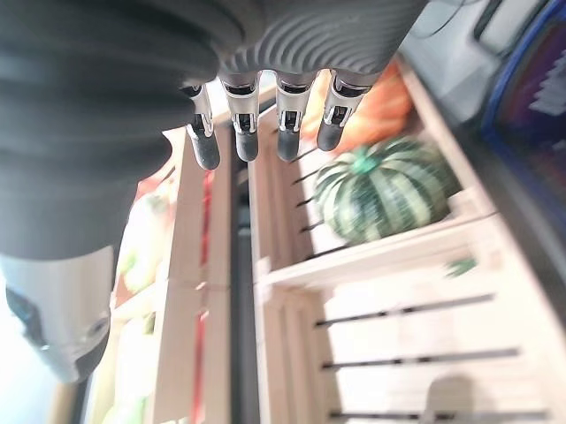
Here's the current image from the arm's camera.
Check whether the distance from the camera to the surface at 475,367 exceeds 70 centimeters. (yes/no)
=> no
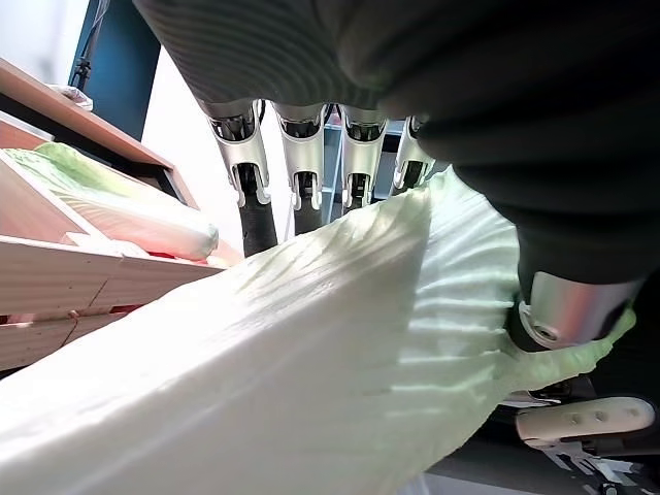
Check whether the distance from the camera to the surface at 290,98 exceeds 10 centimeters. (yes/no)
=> no
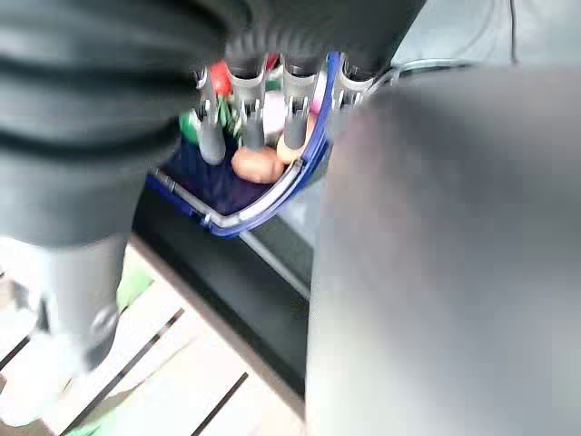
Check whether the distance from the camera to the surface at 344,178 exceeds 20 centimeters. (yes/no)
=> no
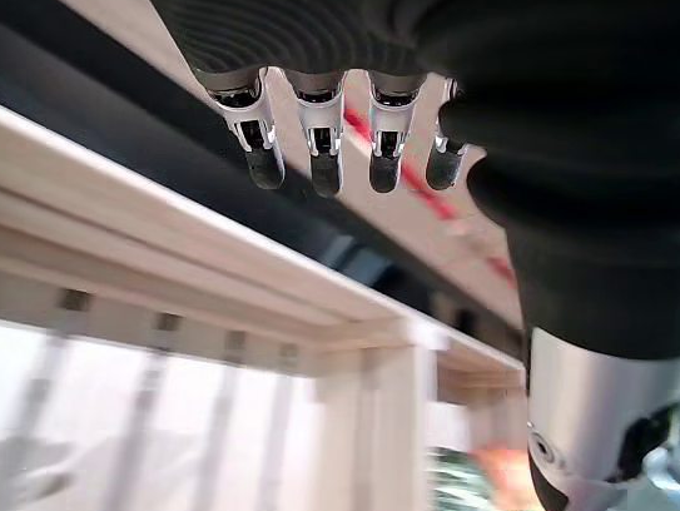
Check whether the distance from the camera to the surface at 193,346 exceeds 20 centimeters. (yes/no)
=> yes
